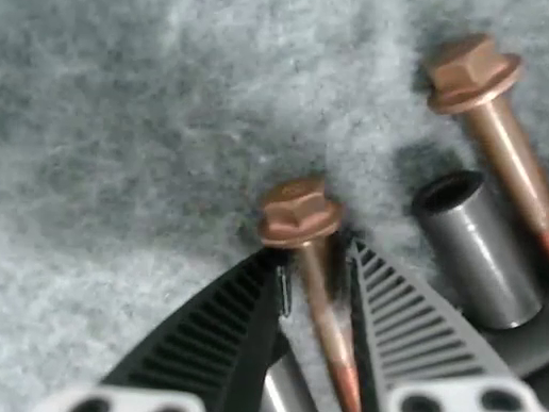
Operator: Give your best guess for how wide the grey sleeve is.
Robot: About 1.9 cm
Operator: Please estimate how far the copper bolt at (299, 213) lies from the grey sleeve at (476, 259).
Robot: About 4.3 cm
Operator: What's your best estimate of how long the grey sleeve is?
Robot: About 4.0 cm
